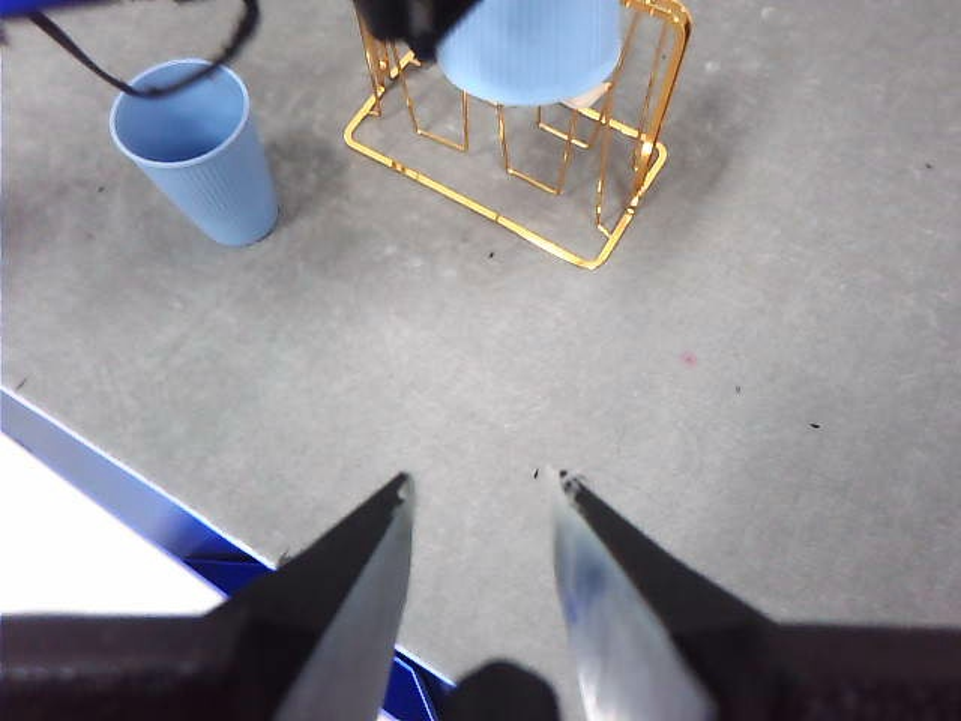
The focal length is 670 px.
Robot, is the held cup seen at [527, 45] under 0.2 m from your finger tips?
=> No
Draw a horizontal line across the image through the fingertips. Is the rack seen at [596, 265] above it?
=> Yes
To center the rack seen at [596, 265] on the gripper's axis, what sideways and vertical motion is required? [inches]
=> Right 3.0 in and down 1.6 in
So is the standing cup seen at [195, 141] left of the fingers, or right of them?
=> Left
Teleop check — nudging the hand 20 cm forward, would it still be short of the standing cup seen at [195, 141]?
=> Yes
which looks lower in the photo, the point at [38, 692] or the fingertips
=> The point at [38, 692]
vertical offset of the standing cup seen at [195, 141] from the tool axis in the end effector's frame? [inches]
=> Up 1.7 in
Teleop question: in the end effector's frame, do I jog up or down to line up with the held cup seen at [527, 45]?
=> Up
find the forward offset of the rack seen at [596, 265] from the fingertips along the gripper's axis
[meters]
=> 0.375 m
